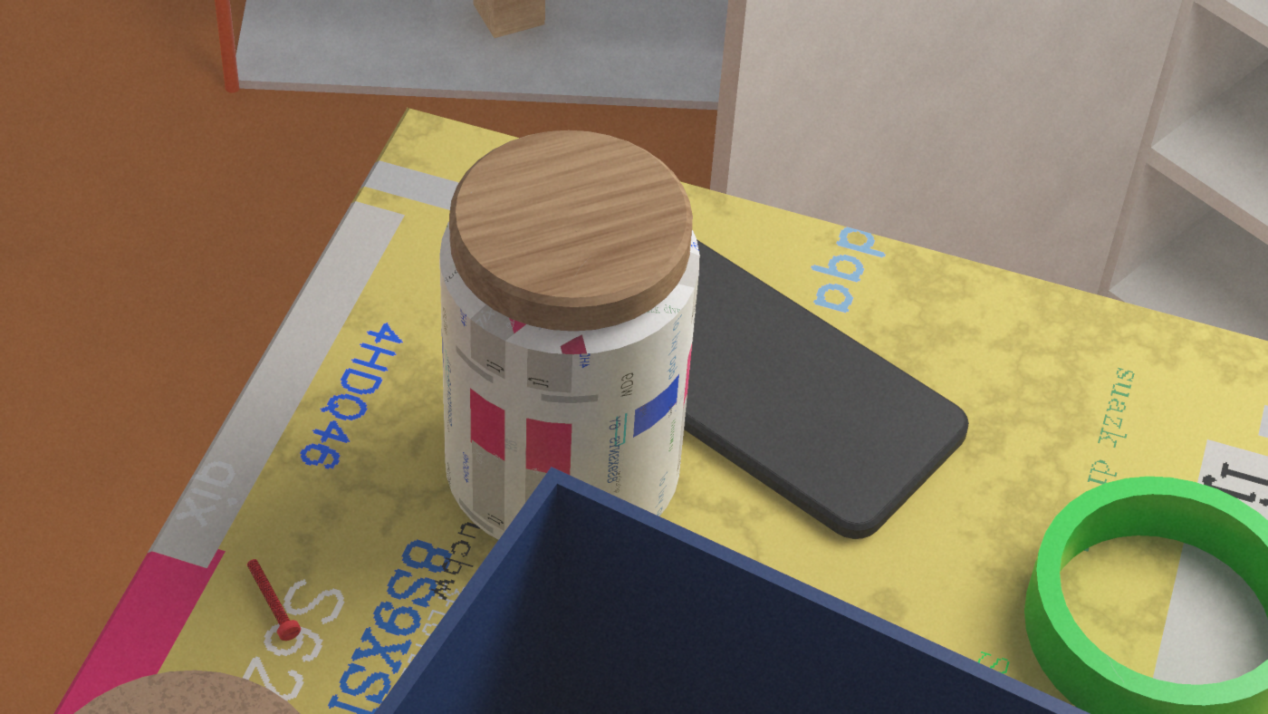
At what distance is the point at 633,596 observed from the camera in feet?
2.292

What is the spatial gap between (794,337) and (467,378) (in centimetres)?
15.9

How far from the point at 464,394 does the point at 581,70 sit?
1.524 meters

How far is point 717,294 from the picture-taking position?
34.54 inches

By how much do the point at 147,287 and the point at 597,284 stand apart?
1419mm

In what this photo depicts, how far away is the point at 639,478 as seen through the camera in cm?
78.3

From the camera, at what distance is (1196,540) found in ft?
2.689

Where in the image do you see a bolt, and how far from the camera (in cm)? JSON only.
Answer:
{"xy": [273, 603], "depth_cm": 78.4}

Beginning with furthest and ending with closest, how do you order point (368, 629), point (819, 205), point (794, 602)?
point (819, 205) → point (368, 629) → point (794, 602)

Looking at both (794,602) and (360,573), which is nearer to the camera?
(794,602)

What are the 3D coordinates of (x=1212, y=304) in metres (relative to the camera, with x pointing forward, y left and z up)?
(1.875, -0.457, 0.041)

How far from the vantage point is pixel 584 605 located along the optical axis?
716 mm

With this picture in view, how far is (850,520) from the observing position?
0.813m

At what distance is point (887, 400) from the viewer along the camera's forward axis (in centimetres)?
84.8

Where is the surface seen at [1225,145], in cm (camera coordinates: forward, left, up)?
(176.5, -44.0, 15.7)

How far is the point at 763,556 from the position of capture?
2.663ft

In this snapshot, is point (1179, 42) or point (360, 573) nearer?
point (360, 573)

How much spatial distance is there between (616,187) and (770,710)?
0.168 meters
